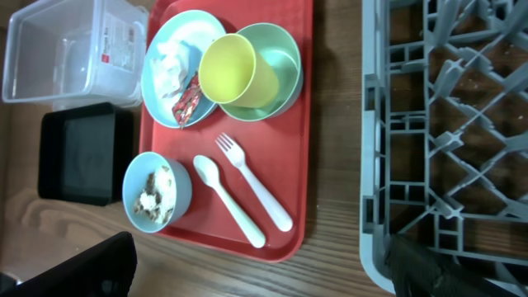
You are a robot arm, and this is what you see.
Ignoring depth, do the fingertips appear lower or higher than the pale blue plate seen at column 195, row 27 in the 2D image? In the 2D image, the fingertips appear lower than the pale blue plate seen at column 195, row 27.
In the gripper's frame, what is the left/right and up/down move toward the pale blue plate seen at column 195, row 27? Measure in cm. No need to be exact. Just 11 cm left and 7 cm up.
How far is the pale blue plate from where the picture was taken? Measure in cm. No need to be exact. Depth: 42 cm.
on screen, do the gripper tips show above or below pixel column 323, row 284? In the picture, the gripper tips are above pixel column 323, row 284.
